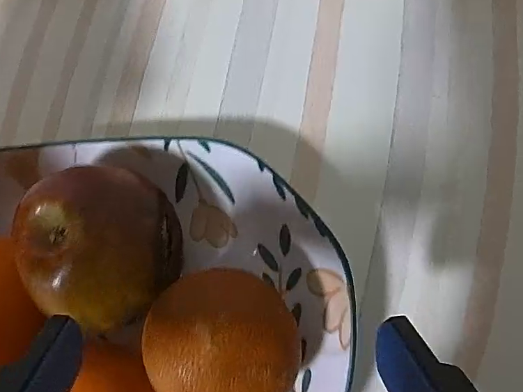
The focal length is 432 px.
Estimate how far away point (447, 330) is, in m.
0.15
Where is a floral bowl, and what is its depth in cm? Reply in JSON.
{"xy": [301, 221], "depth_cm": 15.1}
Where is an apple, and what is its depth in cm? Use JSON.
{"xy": [92, 248], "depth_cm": 13.4}
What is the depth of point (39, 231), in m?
0.14
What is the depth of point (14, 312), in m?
0.15
